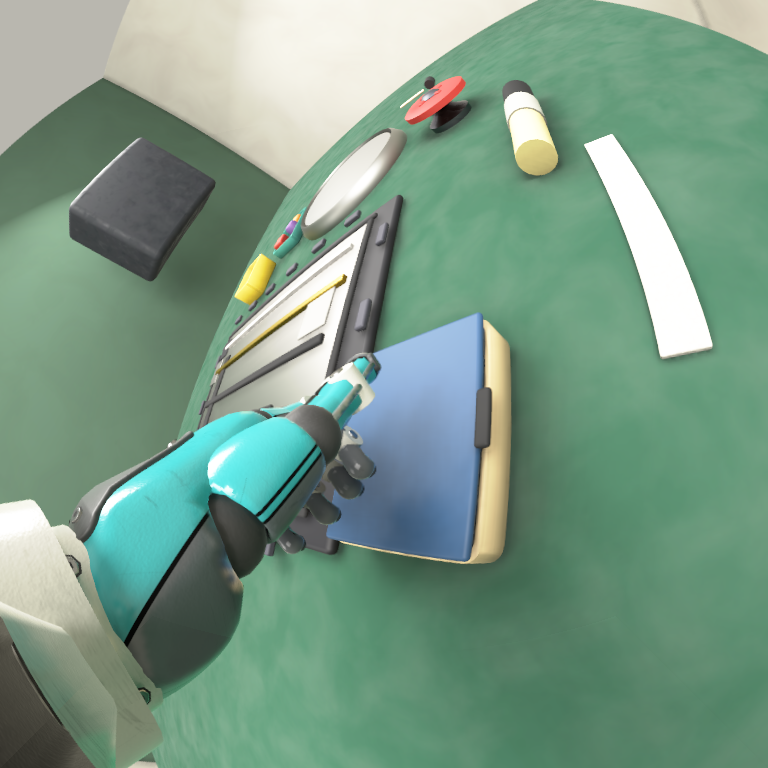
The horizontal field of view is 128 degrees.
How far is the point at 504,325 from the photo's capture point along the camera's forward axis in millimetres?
161

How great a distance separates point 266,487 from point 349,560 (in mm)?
139

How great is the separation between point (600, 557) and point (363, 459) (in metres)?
0.089

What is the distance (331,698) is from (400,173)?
18.93 inches

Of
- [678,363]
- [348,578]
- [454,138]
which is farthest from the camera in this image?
[454,138]

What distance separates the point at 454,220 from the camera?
9.08 inches

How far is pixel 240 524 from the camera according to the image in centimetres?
5.0

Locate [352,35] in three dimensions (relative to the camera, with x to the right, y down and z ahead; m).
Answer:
(-0.160, -1.771, 1.095)

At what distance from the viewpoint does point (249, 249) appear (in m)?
1.799

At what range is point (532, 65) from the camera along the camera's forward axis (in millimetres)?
254

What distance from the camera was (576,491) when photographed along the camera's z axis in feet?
0.345

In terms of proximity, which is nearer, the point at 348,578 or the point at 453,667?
the point at 453,667

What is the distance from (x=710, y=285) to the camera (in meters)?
0.087

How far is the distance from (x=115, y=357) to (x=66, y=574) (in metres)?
1.645

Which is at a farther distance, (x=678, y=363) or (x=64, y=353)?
(x=64, y=353)

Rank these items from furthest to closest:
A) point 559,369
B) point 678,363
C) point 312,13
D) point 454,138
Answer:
point 312,13 > point 454,138 > point 559,369 > point 678,363

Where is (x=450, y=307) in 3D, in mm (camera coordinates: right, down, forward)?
(39, -45, 196)

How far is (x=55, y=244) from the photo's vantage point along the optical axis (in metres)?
0.989

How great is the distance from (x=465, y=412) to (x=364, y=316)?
0.435 feet

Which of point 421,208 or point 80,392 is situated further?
point 80,392

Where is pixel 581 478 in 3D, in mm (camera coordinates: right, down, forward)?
(71, 34, 106)

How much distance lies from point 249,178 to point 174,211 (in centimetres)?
109.4

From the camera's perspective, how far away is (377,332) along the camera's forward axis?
0.794 feet
